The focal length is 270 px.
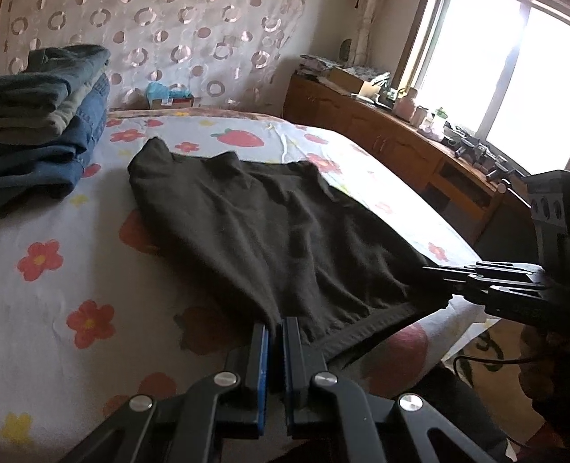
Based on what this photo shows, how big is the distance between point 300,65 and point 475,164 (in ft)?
5.31

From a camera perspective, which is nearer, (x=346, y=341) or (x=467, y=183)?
(x=346, y=341)

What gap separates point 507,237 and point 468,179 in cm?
61.8

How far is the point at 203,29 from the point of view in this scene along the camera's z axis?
152.9 centimetres

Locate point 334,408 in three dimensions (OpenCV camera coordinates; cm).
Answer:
(1.4, 4.8, 6.3)

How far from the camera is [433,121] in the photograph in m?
1.41

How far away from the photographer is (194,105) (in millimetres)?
1872

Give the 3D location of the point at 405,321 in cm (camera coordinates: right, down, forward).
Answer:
(8.3, 6.0, 16.7)

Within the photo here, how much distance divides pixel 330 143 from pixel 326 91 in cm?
158.0

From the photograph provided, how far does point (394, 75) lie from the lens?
174.2cm

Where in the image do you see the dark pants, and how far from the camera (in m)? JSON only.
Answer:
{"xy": [261, 227], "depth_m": 0.229}

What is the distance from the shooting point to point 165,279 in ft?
0.58

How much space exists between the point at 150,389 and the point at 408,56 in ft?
7.48

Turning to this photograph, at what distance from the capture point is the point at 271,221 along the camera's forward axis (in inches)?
9.45

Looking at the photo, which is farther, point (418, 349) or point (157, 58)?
point (157, 58)

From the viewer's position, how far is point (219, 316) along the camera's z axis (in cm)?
16.7

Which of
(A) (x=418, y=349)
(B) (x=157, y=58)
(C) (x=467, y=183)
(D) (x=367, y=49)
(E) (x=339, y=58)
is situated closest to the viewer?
(A) (x=418, y=349)

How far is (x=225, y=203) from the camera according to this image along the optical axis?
0.23 metres
